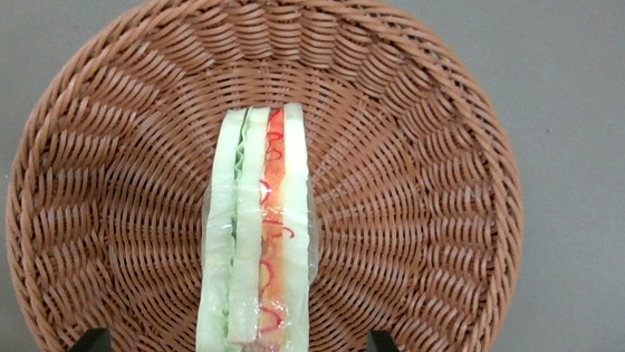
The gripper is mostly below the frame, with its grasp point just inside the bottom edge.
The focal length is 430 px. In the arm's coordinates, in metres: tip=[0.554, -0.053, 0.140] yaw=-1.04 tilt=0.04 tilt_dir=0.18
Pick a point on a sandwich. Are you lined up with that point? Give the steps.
Sandwich: pixel (257, 248)
Spot straight below the gripper: (243, 322)
Error right in the image ≈ 0.005 m
Error up in the image ≈ 0.025 m
Image right, in the arm's axes = (cos(yaw), sin(yaw)) = (cos(-1.04), sin(-1.04)) = (0.506, -0.862)
Image up, in the arm's axes = (-sin(yaw), cos(yaw)) = (0.862, 0.506)
Move = error right × image right + error up × image up = 0.005 × (0.506, -0.862) + 0.025 × (0.862, 0.506) = (0.024, 0.008) m
New position = tip + move = (0.554, -0.053) + (0.024, 0.008) = (0.578, -0.045) m
Distance to move = √(0.024² + 0.008²) = 0.025 m
Lined up (within 0.02 m)? 0.025 ≥ 0.02, so no
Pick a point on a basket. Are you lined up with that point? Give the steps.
Basket: pixel (423, 192)
Spot straight below the gripper: (243, 322)
Error right in the image ≈ 0.112 m
Error up in the image ≈ 0.039 m
Image right, in the arm's axes = (cos(yaw), sin(yaw)) = (cos(-1.04), sin(-1.04)) = (0.506, -0.862)
Image up, in the arm's axes = (-sin(yaw), cos(yaw)) = (0.862, 0.506)
Move = error right × image right + error up × image up = 0.112 × (0.506, -0.862) + 0.039 × (0.862, 0.506) = (0.090, -0.077) m
New position = tip + move = (0.554, -0.053) + (0.090, -0.077) = (0.644, -0.130) m
Distance to move = √(0.090² + (-0.077)²) = 0.118 m
Lined up (within 0.02 m)? 0.118 ≥ 0.02, so no
